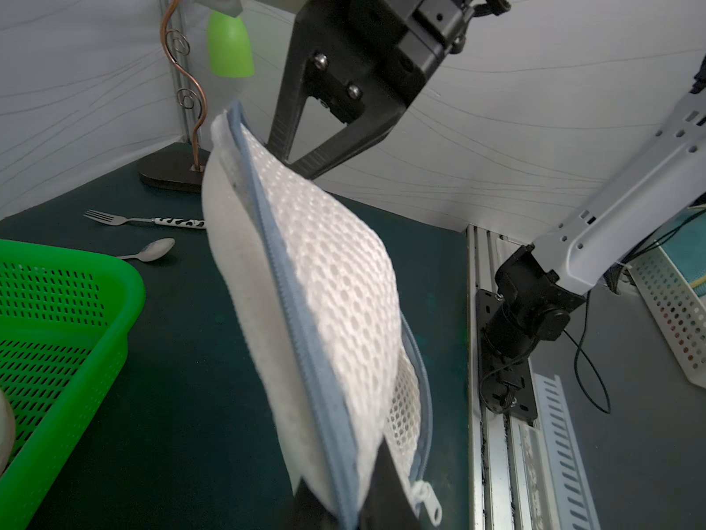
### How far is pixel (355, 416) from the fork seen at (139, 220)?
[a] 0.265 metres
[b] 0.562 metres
[b]

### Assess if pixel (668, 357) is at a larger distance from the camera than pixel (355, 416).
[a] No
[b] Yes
[b]

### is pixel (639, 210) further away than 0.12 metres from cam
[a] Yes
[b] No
[a]

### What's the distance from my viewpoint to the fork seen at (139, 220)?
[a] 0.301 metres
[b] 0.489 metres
[b]

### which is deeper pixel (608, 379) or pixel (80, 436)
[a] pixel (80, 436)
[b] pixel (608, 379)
[b]

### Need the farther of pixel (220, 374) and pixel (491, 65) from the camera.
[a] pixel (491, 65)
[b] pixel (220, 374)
[a]

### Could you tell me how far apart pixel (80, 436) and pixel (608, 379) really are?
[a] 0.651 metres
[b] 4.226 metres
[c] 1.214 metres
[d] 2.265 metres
[a]

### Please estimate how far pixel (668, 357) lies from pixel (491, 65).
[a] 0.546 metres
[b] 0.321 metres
[a]

